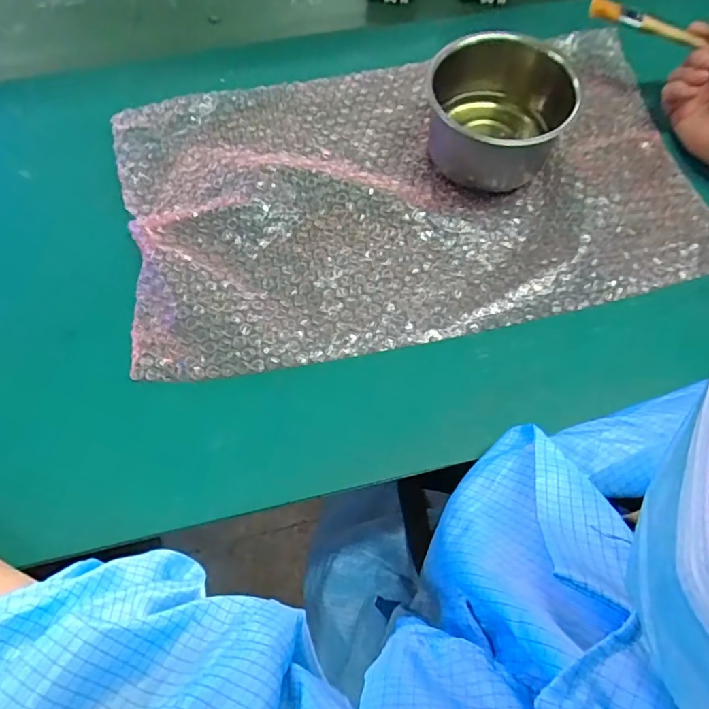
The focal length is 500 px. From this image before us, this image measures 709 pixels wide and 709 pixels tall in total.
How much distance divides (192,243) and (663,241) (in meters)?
0.400

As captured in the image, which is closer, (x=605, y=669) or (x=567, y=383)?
(x=605, y=669)

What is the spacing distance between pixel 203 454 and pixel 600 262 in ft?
1.141

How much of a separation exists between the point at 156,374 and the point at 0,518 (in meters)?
0.138

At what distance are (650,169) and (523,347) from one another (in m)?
0.223

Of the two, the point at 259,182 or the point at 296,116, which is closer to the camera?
the point at 259,182

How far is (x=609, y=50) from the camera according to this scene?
52.7 cm

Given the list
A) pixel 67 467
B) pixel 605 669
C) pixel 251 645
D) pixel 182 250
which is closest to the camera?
pixel 605 669

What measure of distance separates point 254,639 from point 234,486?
133mm

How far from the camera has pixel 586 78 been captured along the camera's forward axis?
51.0 centimetres

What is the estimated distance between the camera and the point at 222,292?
1.295 ft

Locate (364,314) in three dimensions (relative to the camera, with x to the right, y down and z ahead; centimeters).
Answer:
(0.8, -3.2, 39.9)

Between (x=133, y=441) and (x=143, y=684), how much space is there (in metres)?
0.181

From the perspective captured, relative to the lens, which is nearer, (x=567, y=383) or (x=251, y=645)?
(x=251, y=645)

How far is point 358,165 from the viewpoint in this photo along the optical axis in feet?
1.496

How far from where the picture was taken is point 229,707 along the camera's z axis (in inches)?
7.58

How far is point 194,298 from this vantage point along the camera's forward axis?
1.268 feet

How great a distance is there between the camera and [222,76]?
511 mm

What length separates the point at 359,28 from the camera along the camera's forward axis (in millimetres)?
551

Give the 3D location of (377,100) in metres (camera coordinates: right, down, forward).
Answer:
(0.023, -0.251, 0.493)

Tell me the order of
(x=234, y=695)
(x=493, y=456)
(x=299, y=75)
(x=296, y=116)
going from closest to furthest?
(x=234, y=695), (x=493, y=456), (x=296, y=116), (x=299, y=75)

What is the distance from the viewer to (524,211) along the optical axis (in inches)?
17.42

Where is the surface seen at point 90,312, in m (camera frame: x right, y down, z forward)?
(-0.212, -0.034, 0.401)
